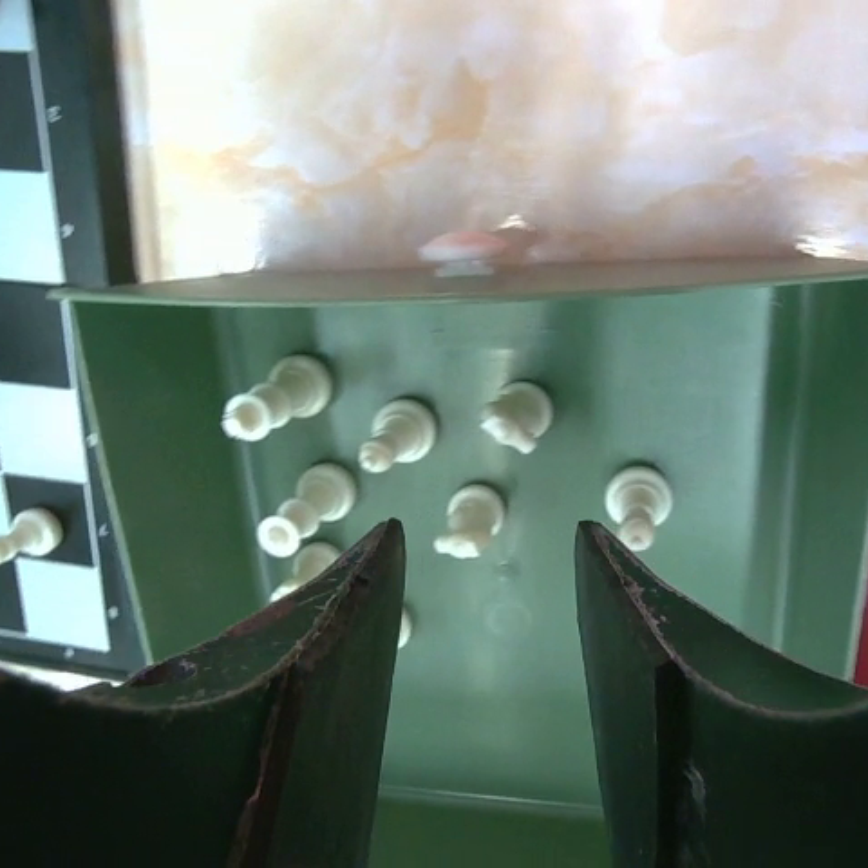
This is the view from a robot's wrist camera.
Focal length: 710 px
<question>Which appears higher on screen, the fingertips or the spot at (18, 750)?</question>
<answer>The fingertips.</answer>
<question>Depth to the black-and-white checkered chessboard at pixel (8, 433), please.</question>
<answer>23.1 cm.</answer>
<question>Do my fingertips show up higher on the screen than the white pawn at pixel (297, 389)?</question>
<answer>No.</answer>
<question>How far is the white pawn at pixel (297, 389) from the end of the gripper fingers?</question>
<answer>9.1 cm.</answer>
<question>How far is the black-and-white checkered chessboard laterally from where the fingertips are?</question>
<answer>Left 16.1 cm.</answer>
